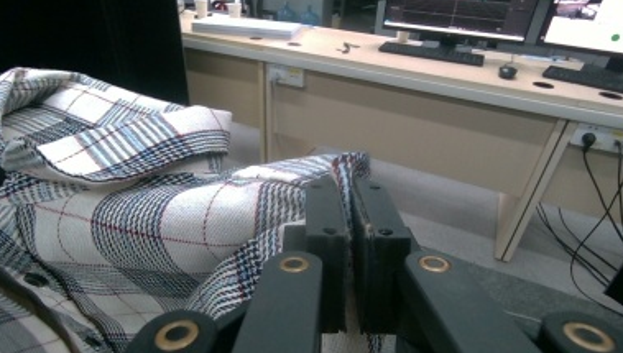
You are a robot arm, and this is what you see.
The spot at (385,41) from the spot at (66,40), distance (cm)? Just the number.
137
i need the depth for the spot at (318,7)
In cm, please. Just the number.
486
What's the range from the camera to the spot at (385,41) (cm)? Just the number.
178
How much distance separates the camera from the spot at (400,86) (cm)? Just the number.
138
In terms of distance from the camera, by what margin does the spot at (66,40) exceed the spot at (367,311) (cm)? Just the number.
125
